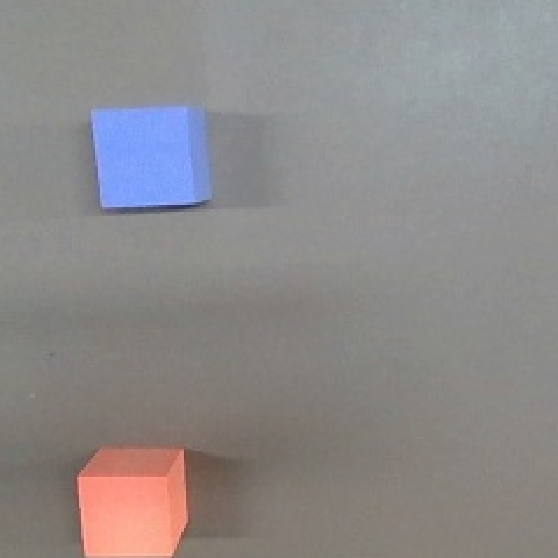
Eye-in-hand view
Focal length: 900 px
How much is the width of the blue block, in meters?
0.07m
